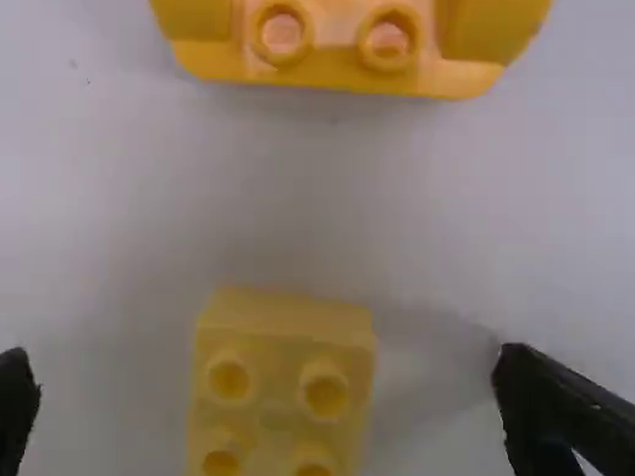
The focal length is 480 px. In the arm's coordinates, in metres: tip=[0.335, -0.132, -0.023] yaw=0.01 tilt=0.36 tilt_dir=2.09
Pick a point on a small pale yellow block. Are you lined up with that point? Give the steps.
Small pale yellow block: at (279, 392)
Spot straight below the gripper: (266, 372)
Error right in the picture ~ 0.004 m
Error up in the picture ~ 0.003 m
Picture right, in the arm's axes = (cos(yaw), sin(yaw)) = (cos(0.01), sin(0.01)) = (1.000, 0.010)
Picture up, in the arm's axes = (-sin(yaw), cos(yaw)) = (-0.010, 1.000)
Move = error right * picture right + error up * picture up = 0.004 * (1.000, 0.010) + 0.003 * (-0.010, 1.000) = (0.004, 0.003) m
New position = tip + move = (0.335, -0.132) + (0.004, 0.003) = (0.339, -0.129) m
Distance to move = sqrt(0.004**2 + 0.003**2) = 0.005 m
Lined up (within 0.02 m)? 0.005 < 0.02, so yes
